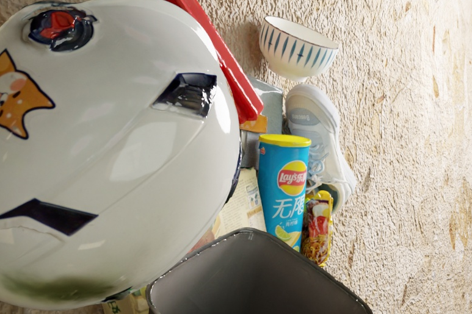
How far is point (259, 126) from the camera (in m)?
0.78
